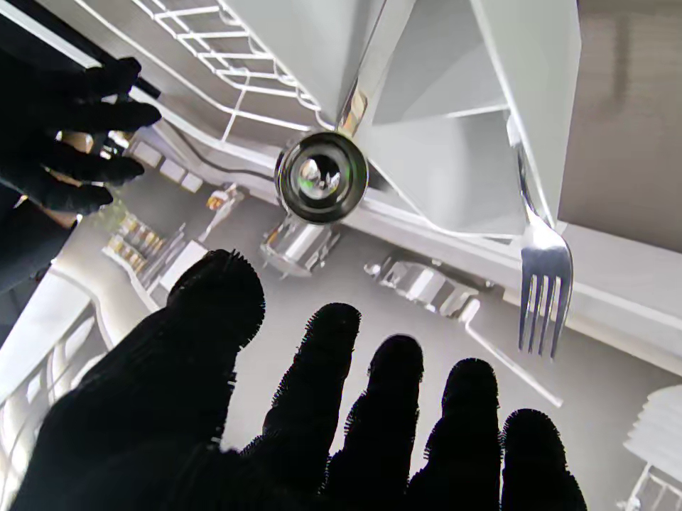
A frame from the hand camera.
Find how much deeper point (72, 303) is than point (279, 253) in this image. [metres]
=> My estimate is 0.320 metres.
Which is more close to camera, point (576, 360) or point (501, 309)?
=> Point (576, 360) sits closer.
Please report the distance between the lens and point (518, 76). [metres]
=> Roughly 0.096 metres.
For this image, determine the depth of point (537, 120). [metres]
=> Around 0.114 metres.
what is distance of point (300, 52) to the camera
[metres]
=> It's 0.112 metres away.
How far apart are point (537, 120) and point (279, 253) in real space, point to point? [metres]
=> Estimated: 0.509 metres.
